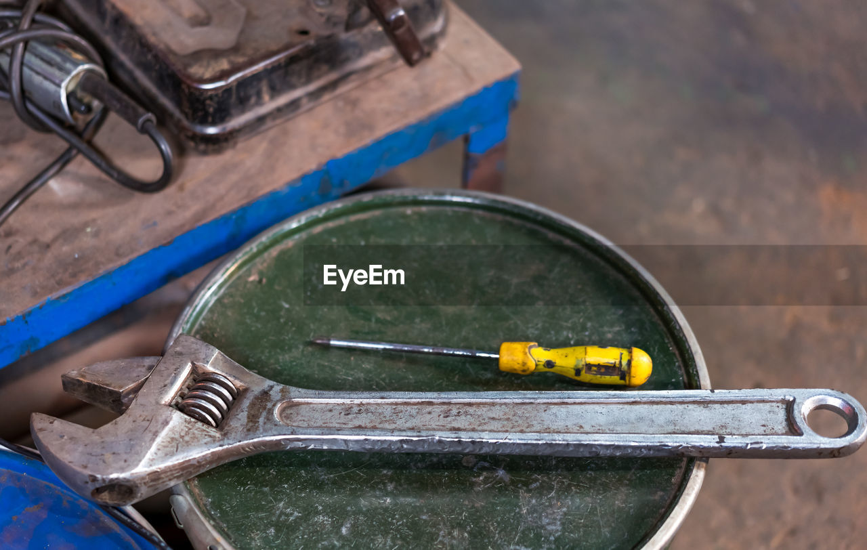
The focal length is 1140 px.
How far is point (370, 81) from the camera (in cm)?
84.1
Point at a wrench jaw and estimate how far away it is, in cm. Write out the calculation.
Location: (154, 423)
Opposite edges: (44, 456), (280, 387)
Apparent span = √((280 - 44)² + (456 - 387)²) = 246 px
Actual span ≈ 13.3 cm
Depth = focal length × actual span / apparent span = 1140 × 13.3 / 246 = 61.6 cm
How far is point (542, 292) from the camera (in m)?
0.744
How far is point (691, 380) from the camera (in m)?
0.689
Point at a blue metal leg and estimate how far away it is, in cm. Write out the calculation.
Location: (485, 156)
Opposite edges: (479, 189), (506, 111)
Apparent span = √((506 - 479)² + (189 - 111)²) = 83 px
Actual span ≈ 6.5 cm
Depth = focal length × actual span / apparent span = 1140 × 6.5 / 83 = 89.3 cm
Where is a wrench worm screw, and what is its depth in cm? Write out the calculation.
Location: (209, 398)
Opposite edges: (188, 414), (231, 381)
Apparent span = √((231 - 188)² + (414 - 381)²) = 54 px
Actual span ≈ 3.0 cm
Depth = focal length × actual span / apparent span = 1140 × 3.0 / 54 = 63.3 cm
